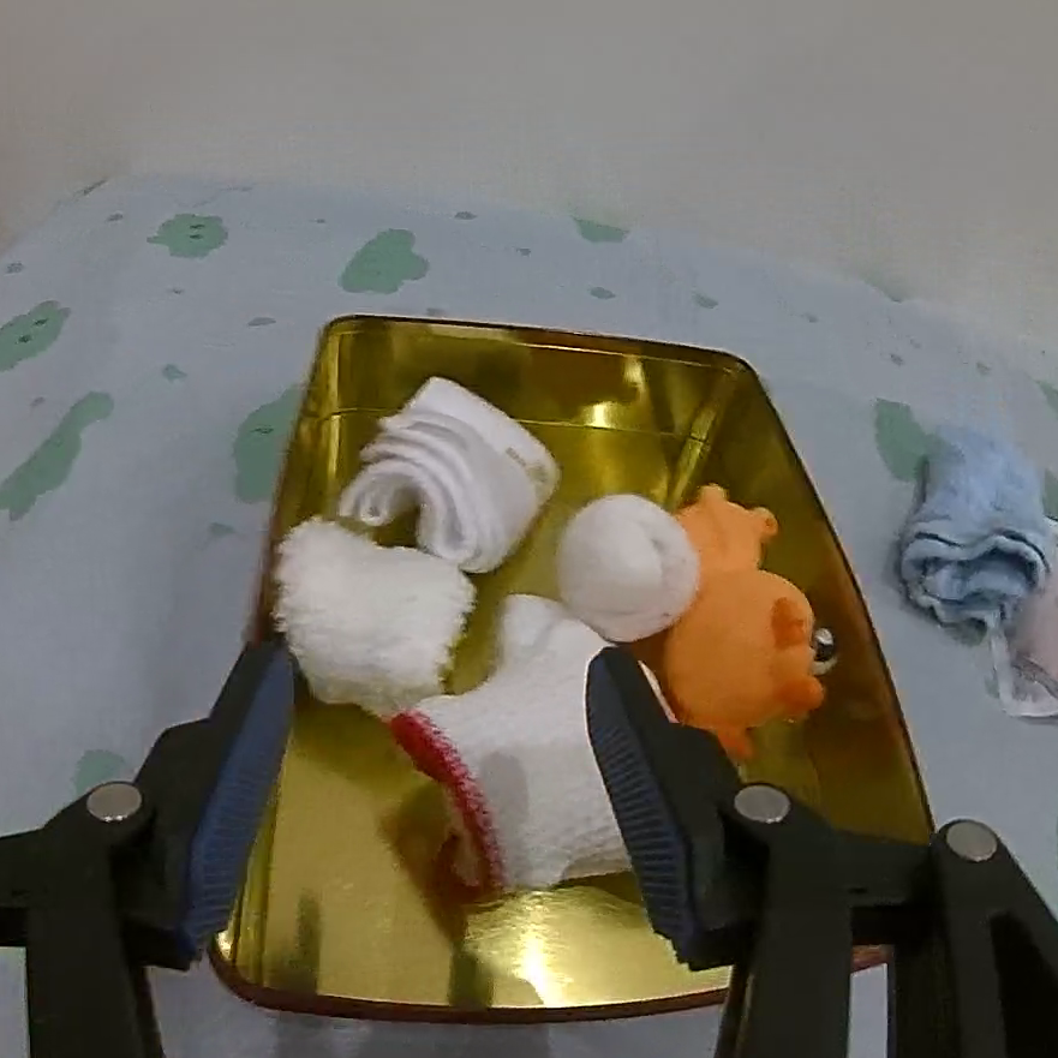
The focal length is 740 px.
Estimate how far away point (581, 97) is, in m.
0.422
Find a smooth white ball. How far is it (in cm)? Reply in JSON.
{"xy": [625, 571], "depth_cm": 20.2}
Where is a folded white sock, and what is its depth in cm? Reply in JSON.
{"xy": [462, 480], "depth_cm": 22.4}
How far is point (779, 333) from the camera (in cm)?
39.8
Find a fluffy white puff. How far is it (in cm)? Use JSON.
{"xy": [372, 625], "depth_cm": 18.9}
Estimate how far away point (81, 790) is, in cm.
18.5
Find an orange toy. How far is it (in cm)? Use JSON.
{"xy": [751, 625], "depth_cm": 19.3}
